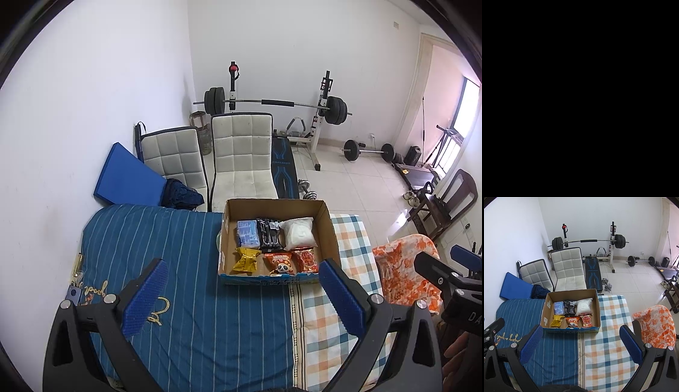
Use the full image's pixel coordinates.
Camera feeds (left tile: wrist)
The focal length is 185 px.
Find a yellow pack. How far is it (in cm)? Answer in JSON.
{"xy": [246, 260], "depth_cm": 52.4}
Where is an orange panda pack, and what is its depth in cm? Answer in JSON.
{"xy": [280, 263], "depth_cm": 51.4}
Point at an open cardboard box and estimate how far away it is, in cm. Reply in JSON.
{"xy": [328, 229], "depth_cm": 53.3}
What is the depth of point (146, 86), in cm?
92.5
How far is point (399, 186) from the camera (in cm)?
187.7
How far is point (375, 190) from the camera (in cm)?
182.0
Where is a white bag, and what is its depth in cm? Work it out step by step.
Location: (298, 234)
Edges: (295, 218), (300, 247)
Span in pixels = √((300 - 295)² + (247 - 218)²) = 29 px
Real span ≈ 9.5 cm
Distance = focal length × real span / span in pixels = 185 × 9.5 / 29 = 60.6 cm
